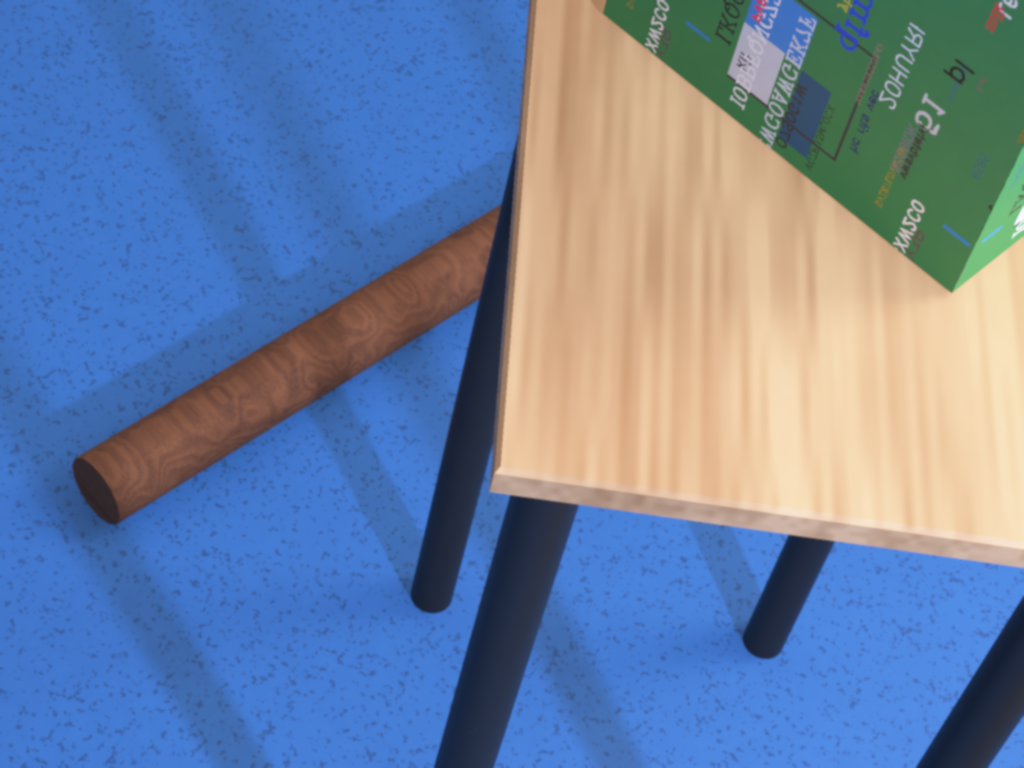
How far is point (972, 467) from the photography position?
44.1 cm

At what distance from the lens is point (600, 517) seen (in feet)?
2.544

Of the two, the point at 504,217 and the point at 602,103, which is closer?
the point at 602,103

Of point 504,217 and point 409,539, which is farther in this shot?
point 409,539

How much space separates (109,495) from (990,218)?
361 millimetres

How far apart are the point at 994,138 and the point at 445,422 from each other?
1.233ft

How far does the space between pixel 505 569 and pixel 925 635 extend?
0.332m

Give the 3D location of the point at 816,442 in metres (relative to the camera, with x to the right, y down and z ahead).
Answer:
(0.058, 0.011, 0.438)

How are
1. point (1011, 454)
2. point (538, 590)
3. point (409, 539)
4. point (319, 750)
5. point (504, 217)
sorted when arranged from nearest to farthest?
1. point (1011, 454)
2. point (538, 590)
3. point (504, 217)
4. point (319, 750)
5. point (409, 539)

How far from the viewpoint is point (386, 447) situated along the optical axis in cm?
77.9

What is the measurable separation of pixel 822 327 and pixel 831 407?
20mm

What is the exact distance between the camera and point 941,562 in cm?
78.7

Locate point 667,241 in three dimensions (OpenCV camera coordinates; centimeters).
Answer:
(3.1, -2.9, 46.3)

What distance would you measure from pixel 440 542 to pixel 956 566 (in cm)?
19.1

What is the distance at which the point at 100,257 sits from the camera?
2.654 feet

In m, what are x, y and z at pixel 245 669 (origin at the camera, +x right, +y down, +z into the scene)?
(-0.083, 0.089, 0.718)

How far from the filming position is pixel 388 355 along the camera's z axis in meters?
0.793

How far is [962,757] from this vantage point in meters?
0.517

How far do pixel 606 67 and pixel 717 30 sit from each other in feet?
0.090

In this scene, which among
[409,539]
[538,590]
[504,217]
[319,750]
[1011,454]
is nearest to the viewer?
[1011,454]

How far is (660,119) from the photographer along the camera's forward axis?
0.484 m

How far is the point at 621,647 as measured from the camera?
29.35 inches

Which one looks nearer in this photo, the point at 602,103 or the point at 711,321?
the point at 711,321
